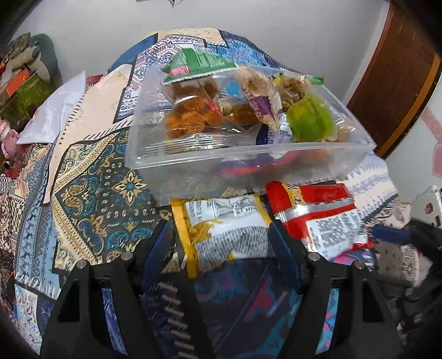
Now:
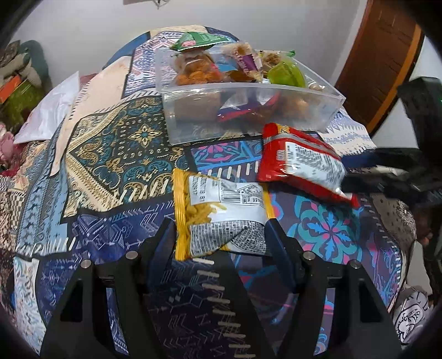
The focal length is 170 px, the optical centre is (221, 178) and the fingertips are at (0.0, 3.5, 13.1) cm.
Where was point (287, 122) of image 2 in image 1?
[304, 174]
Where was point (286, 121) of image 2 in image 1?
[304, 172]
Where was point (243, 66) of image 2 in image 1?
[254, 107]
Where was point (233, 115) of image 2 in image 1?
[238, 172]
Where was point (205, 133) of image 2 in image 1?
[201, 190]
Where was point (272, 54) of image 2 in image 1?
[295, 79]
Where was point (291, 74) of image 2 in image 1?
[317, 115]
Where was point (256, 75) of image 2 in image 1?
[271, 122]
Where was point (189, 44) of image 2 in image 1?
[179, 73]
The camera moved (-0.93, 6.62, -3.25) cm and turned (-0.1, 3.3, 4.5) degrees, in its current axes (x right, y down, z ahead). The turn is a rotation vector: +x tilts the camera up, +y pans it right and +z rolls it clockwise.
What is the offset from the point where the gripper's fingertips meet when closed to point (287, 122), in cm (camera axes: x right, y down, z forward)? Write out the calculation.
Same point in image 1: (304, 174)
Lens distortion: too large to triangulate
Depth by eye ≈ 20.6 cm
Right of the camera ≈ 8.8 cm
Down from the camera ≈ -7.4 cm
From the fingertips = (right, down, depth) - fingertips = (8.8, -7.4, 20.6) - (0.0, 3.5, 13.1) = (8.8, -10.9, 7.5) cm
Would closing now pinch that exact spot? no
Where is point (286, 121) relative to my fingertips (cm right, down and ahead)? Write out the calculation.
Same point in image 1: (304, 172)
Lens distortion: too large to triangulate
Depth by eye ≈ 20.3 cm
Right of the camera ≈ 8.6 cm
Down from the camera ≈ -7.4 cm
From the fingertips = (right, down, depth) - fingertips = (8.6, -7.4, 20.3) - (0.0, 3.5, 13.1) = (8.6, -10.9, 7.2) cm
Would closing now pinch that exact spot? no
